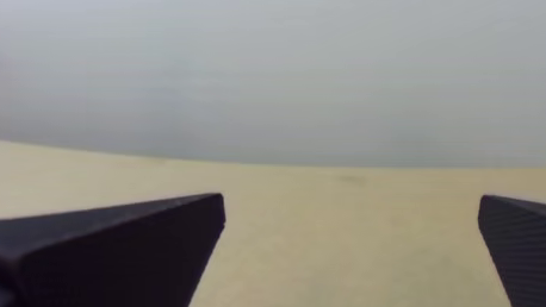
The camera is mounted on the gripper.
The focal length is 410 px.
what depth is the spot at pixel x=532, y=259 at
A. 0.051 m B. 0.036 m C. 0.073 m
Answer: C. 0.073 m
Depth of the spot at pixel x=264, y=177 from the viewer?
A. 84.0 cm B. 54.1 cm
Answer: B. 54.1 cm
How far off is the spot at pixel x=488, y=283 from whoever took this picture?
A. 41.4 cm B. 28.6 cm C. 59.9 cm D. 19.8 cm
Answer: B. 28.6 cm
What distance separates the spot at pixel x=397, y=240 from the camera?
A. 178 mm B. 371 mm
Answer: B. 371 mm
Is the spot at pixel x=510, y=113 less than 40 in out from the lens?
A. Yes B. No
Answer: A. Yes
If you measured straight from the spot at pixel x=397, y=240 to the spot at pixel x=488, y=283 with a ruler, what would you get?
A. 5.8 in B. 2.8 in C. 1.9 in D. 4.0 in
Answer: D. 4.0 in
